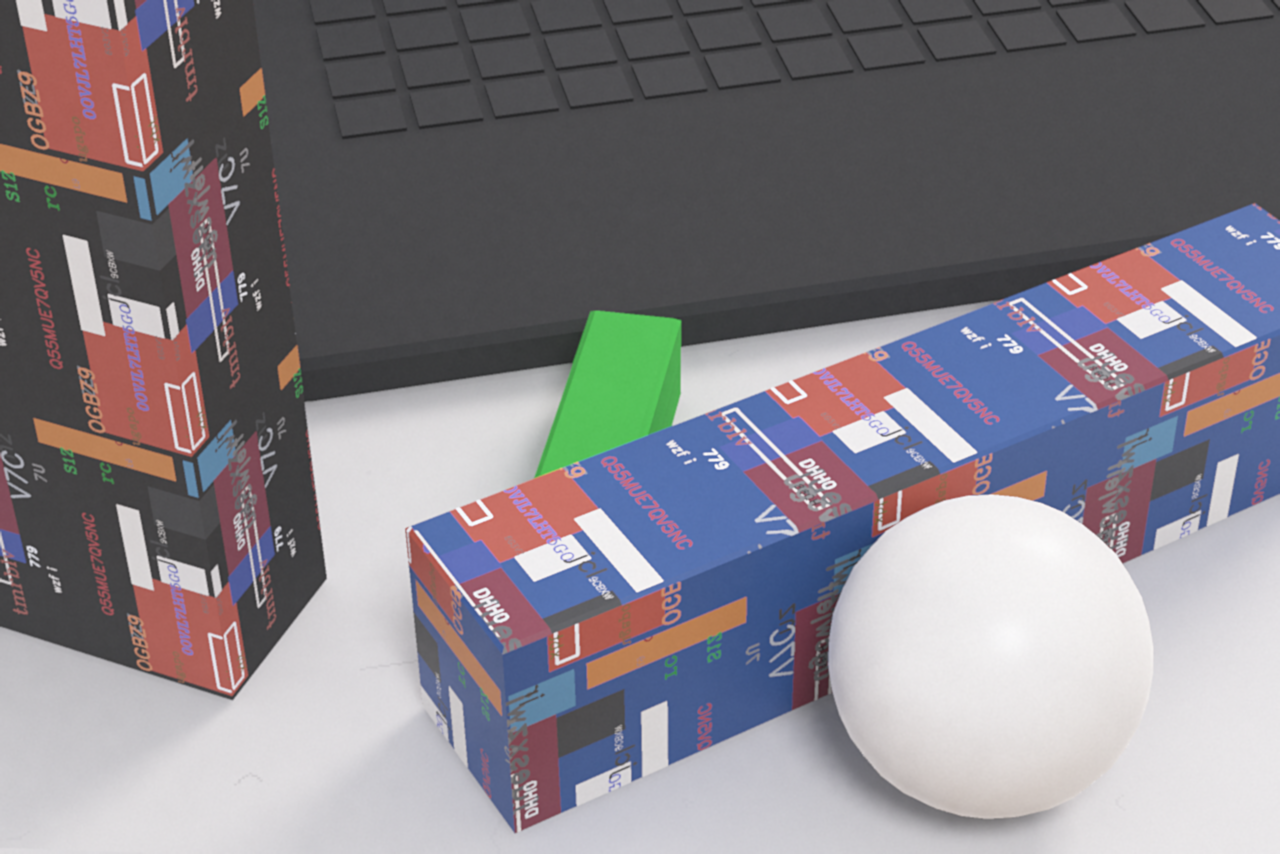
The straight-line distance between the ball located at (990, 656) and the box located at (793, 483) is 5.5 centimeters.
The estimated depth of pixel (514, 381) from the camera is 53.9 centimeters.
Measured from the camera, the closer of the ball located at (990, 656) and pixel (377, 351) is the ball located at (990, 656).
